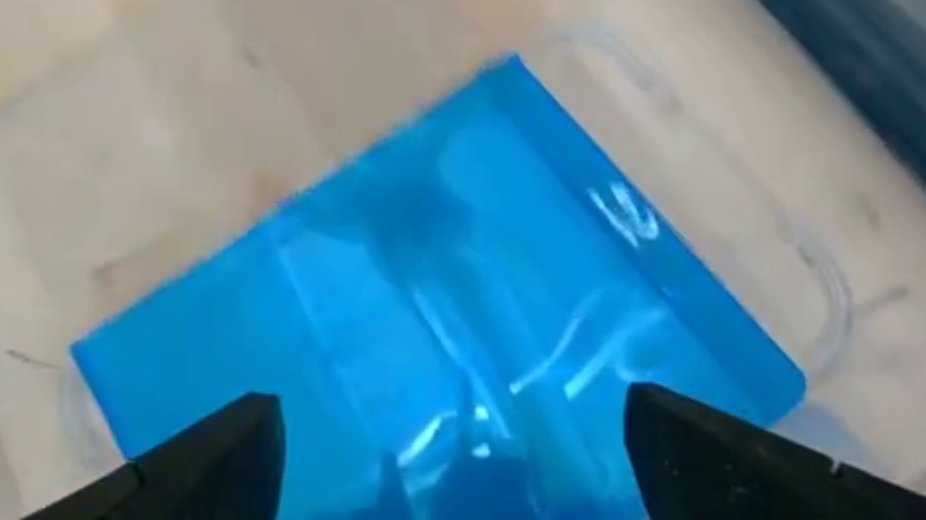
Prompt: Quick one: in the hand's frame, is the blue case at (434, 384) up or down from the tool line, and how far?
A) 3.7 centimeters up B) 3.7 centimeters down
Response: B) 3.7 centimeters down

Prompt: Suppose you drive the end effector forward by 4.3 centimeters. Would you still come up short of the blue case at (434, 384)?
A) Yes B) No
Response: A) Yes

